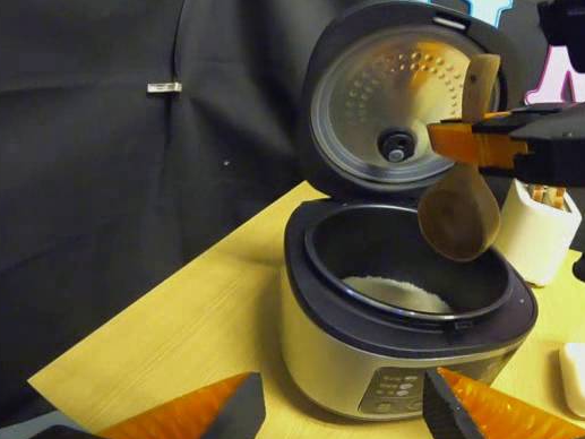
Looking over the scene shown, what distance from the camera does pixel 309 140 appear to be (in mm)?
353

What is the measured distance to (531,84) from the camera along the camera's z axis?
63.1 centimetres

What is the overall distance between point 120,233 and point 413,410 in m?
0.809

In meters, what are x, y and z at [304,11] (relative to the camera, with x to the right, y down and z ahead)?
(0.011, -0.561, 0.733)

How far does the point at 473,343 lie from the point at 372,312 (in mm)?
77

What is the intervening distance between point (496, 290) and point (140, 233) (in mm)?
852

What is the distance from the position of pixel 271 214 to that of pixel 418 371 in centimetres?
49.2

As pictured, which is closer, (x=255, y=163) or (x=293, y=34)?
(x=293, y=34)

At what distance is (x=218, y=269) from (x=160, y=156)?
0.540m

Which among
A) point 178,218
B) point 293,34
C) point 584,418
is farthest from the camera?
point 178,218

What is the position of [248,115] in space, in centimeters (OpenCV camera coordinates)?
(-11.5, -28.8, 85.8)

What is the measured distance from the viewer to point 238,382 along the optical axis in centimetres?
13.4

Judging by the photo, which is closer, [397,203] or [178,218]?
[397,203]

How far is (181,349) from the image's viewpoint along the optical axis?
0.349 m

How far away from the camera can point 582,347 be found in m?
0.341

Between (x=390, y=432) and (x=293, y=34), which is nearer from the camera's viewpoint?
(x=390, y=432)

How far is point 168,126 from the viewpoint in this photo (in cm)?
88.3

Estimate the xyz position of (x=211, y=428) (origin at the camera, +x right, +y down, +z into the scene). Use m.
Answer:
(-0.030, 0.078, 0.099)

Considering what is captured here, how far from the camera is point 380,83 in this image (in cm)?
32.1

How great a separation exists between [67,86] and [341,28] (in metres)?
0.608

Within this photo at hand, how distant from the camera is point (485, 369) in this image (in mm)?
229

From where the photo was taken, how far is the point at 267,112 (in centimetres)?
85.4

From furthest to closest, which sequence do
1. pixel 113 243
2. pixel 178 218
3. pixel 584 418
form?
pixel 178 218 → pixel 113 243 → pixel 584 418
